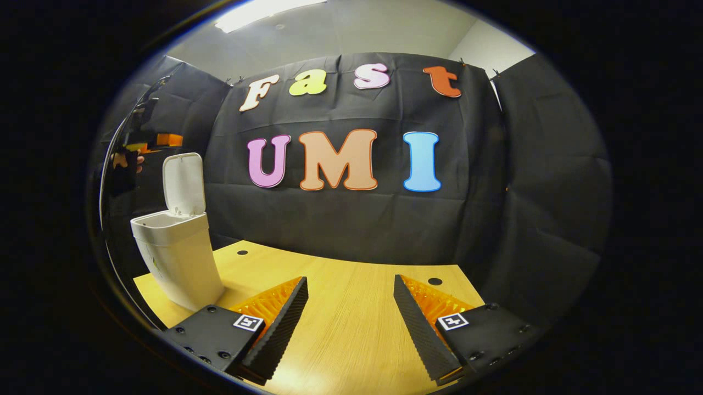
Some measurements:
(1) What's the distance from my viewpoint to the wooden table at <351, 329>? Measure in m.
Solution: 0.337 m
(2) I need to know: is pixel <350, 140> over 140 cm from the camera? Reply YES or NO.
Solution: NO
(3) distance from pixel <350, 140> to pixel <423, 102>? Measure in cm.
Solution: 41.4 cm
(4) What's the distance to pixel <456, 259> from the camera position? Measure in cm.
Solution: 69.9 cm
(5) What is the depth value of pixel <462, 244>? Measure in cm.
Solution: 68.3 cm
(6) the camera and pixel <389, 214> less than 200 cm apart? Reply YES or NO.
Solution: YES
